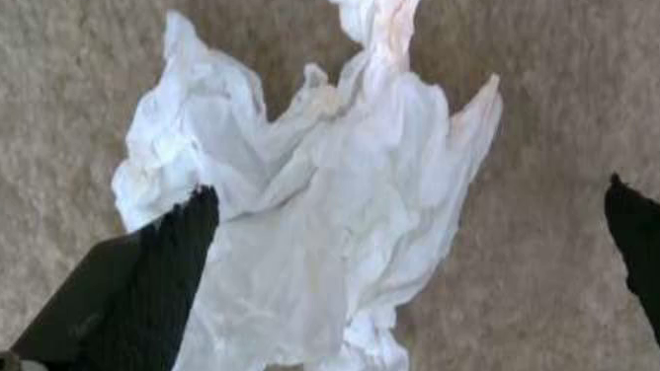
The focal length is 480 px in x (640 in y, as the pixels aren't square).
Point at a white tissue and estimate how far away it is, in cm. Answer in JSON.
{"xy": [343, 192], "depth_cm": 11.8}
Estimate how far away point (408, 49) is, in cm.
11.5
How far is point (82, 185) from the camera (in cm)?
15.0
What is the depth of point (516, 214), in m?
0.129
